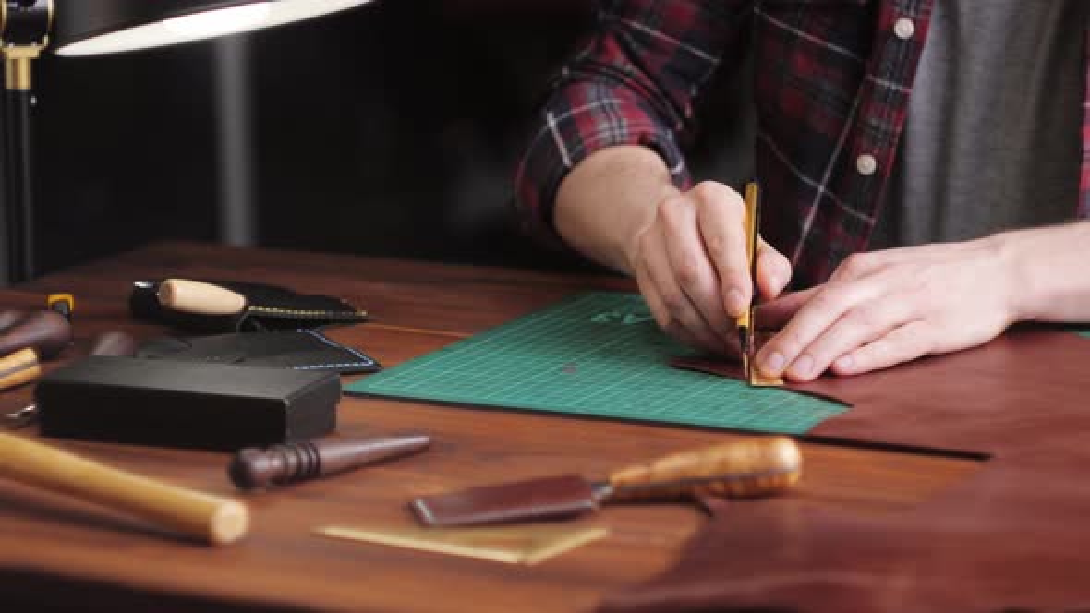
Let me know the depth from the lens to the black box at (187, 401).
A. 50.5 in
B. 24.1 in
A

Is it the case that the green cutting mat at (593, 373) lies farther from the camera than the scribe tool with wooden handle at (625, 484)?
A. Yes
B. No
A

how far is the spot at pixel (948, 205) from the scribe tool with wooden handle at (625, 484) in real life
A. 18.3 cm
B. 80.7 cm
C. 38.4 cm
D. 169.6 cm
B

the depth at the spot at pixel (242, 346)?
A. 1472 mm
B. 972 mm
A

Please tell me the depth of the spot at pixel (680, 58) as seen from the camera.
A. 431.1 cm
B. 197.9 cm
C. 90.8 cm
B

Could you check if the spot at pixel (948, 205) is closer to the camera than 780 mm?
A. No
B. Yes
A

